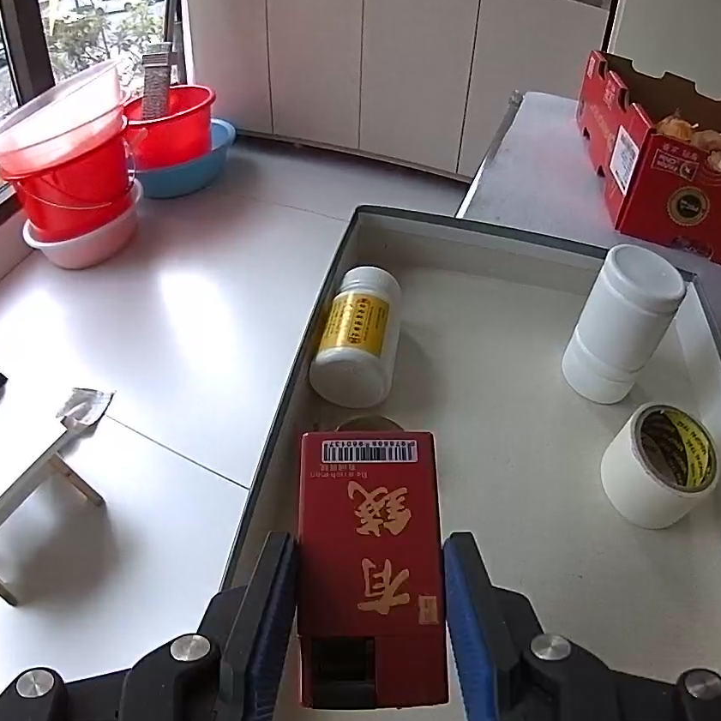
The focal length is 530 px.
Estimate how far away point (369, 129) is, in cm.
127.7
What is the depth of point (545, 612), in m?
0.18
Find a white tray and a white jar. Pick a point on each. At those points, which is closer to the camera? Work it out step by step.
White tray: pixel (493, 301), depth ~ 28.1 cm
White jar: pixel (355, 359), depth ~ 21.1 cm
Comparison: 21.1 < 28.1
Closer: white jar
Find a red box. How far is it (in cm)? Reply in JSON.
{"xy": [369, 599], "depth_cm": 11.2}
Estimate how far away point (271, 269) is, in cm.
112.6
